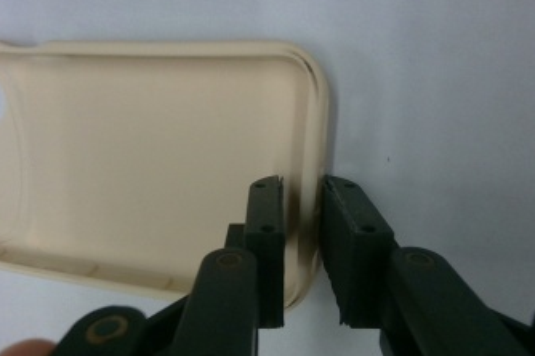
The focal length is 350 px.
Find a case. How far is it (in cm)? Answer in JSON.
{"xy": [109, 140], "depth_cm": 12.3}
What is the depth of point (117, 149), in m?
0.123
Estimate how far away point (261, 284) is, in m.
0.073
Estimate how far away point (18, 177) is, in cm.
13.6
